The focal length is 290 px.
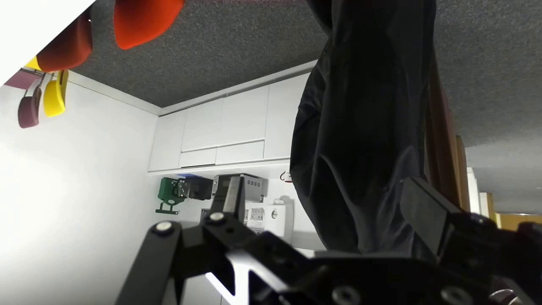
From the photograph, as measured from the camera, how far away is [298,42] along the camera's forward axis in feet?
7.333

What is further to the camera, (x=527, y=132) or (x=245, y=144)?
(x=527, y=132)

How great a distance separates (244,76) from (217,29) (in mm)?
684

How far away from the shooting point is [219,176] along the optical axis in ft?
9.953

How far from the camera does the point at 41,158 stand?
2789 mm

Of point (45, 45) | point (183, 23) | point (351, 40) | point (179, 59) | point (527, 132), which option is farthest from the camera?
point (527, 132)

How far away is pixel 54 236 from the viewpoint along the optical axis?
281.2cm

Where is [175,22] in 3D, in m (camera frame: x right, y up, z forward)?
(-0.666, 0.950, 2.118)

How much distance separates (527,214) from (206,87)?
484.37 inches

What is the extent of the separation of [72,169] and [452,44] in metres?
3.588

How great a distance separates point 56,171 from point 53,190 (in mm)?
187

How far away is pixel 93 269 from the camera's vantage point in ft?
9.909

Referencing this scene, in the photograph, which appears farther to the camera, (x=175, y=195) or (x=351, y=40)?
(x=175, y=195)

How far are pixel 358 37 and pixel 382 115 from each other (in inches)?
2.68

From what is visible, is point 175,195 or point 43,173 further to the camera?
point 175,195

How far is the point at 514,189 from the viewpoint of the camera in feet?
23.293

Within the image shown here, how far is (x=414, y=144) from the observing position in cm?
21.7

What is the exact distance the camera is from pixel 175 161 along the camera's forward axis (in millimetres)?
3257

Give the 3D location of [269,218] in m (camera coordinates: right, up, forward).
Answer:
(0.032, -0.653, 2.854)

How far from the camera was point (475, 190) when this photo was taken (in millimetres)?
6532

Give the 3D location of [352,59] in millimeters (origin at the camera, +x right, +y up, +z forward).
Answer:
(66, 71, 222)

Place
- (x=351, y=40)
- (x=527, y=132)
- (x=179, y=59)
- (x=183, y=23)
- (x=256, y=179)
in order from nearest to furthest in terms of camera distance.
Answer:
(x=351, y=40), (x=183, y=23), (x=179, y=59), (x=256, y=179), (x=527, y=132)

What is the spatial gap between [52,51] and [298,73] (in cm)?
173.3
